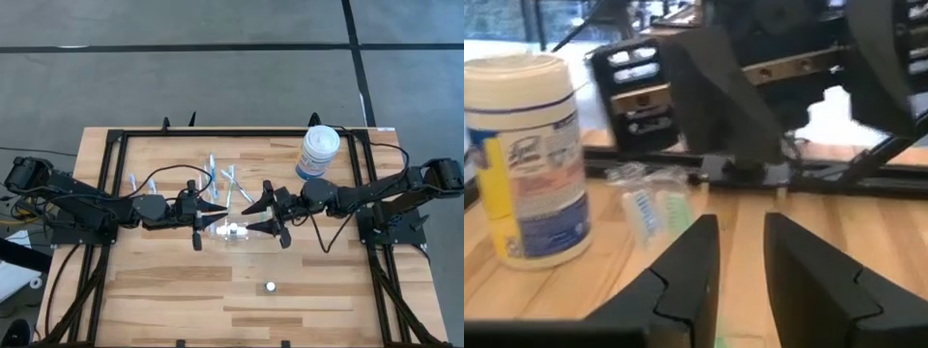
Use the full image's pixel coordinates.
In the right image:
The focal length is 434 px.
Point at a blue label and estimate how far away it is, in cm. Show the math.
Position in the image: (527, 164)
Endpoints: (476, 169), (581, 151)
Span in the image = sqrt((581 - 476)^2 + (169 - 151)^2) = 107 px
Actual span: about 10.0 cm
Depth = focal length * actual span / span in the image = 434 * 10.0 / 107 = 40.6 cm
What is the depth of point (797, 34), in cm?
21.5
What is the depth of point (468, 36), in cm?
489.1
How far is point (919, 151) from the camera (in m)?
0.727
